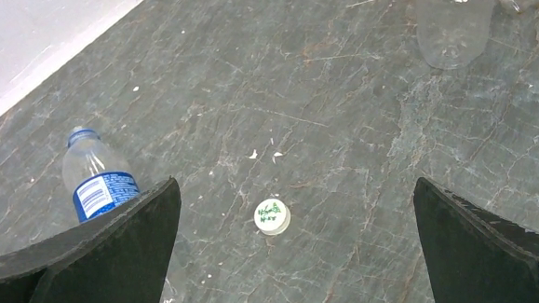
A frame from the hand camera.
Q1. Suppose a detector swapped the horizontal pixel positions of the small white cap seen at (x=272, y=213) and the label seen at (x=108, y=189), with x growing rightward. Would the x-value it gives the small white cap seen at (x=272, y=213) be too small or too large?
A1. too small

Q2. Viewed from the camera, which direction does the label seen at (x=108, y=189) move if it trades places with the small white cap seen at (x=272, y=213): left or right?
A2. right

